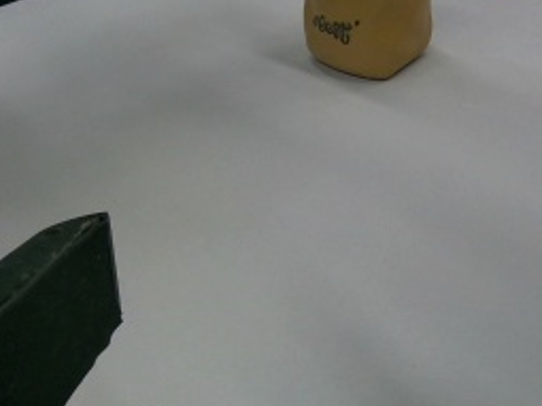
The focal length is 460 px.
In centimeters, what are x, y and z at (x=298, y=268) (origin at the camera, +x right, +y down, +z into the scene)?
(1.2, 2.8, 19.6)

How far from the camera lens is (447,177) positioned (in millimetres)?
219

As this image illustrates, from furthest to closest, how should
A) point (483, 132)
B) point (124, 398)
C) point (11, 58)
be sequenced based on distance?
point (11, 58) > point (483, 132) > point (124, 398)

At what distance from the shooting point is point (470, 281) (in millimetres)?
176

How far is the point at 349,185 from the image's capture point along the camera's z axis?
0.744ft

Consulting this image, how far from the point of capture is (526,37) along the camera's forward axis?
11.90 inches

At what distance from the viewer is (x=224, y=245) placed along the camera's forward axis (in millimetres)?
214

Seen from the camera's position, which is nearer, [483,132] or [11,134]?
[483,132]

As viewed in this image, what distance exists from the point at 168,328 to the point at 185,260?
0.03m

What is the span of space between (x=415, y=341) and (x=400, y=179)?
87mm

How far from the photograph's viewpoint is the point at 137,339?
18.6 cm

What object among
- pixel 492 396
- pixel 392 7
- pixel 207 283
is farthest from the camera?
pixel 392 7

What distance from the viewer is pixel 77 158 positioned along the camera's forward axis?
287 millimetres

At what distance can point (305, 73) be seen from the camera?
0.32m

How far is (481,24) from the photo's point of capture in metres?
0.33

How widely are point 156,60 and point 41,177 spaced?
13.9 centimetres

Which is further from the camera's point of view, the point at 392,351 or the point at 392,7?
the point at 392,7

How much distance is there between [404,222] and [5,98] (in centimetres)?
31.8

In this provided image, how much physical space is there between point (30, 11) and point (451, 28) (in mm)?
435

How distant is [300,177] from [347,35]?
0.10 m

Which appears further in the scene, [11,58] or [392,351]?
[11,58]

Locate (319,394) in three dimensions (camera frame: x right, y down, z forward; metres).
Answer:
(0.017, 0.065, 0.156)

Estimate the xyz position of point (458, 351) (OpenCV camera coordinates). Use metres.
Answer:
(0.065, 0.052, 0.157)
